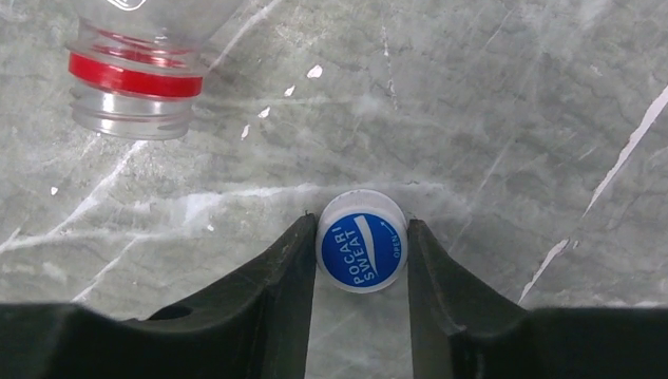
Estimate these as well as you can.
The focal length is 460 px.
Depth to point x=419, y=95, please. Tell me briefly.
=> Looks like 14.1 cm.
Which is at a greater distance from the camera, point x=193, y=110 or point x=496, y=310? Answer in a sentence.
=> Point x=193, y=110 is further.
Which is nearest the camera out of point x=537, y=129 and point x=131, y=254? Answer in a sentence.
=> Pretty sure it's point x=537, y=129.
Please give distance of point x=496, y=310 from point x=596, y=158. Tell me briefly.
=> 9.5 cm or so.
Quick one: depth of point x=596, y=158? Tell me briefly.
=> Estimated at 14.2 cm.
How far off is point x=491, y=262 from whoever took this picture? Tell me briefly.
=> Around 15.5 cm.
